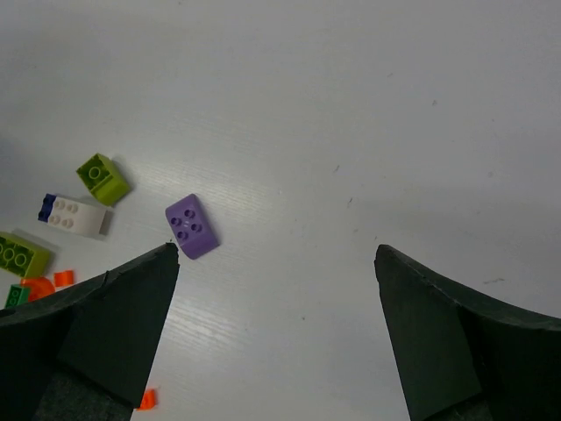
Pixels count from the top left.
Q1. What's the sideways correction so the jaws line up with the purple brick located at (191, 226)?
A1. Left: 91mm

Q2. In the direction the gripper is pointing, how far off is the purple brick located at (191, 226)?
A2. ~124mm

